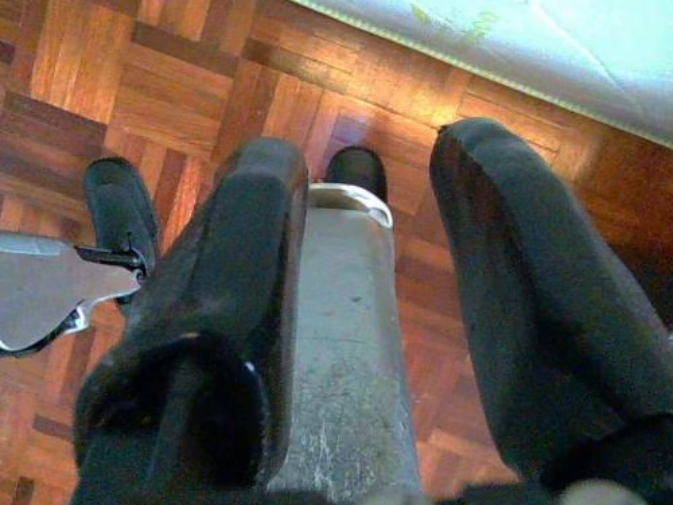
the spot at (222, 28) depth from viewpoint = 63.0 centimeters
the spot at (132, 485) observed depth = 6.5 centimeters
the spot at (440, 173) depth value = 9.8 centimeters
distance between the spot at (0, 10) and the spot at (97, 173) = 22.4 centimeters
the spot at (101, 121) z-depth = 67.9 centimeters
sensor-to-spot at (0, 10) distance = 65.6 centimeters
distance from camera to the spot at (583, 109) = 58.0 centimeters
viewer distance to the spot at (97, 173) = 66.5 centimeters
